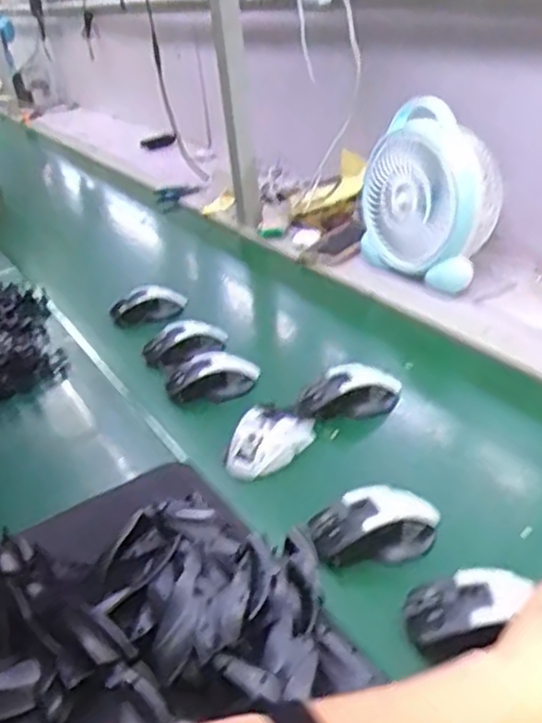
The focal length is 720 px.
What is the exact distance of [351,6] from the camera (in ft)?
4.016

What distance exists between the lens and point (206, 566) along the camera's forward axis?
59.6cm

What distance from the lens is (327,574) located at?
617mm

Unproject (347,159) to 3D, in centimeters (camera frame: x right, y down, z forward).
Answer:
(16.7, -43.9, 157.2)

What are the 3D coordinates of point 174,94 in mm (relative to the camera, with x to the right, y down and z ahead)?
(-289, -800, 2160)

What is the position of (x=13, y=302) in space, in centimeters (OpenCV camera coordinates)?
(-42.3, -9.8, 117.5)

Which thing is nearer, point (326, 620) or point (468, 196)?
point (326, 620)

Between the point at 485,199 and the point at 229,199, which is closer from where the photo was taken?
the point at 485,199

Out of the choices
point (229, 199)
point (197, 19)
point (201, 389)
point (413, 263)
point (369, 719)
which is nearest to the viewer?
point (369, 719)

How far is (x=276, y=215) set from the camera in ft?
4.799

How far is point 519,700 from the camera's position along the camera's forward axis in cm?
32.7

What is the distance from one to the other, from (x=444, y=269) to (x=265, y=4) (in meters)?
0.656

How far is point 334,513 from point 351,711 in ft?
1.060

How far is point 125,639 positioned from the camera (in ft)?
1.757

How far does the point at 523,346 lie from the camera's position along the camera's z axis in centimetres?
100.4

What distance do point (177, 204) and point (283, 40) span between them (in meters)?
0.482

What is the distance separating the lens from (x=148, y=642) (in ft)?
1.742

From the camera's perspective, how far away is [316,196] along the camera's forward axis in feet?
5.219

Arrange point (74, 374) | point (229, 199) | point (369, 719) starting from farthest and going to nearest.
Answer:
1. point (229, 199)
2. point (74, 374)
3. point (369, 719)

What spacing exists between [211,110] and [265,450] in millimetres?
1770

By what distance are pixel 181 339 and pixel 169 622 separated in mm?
512

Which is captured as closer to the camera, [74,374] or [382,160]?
[74,374]

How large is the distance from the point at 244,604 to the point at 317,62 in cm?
116.0
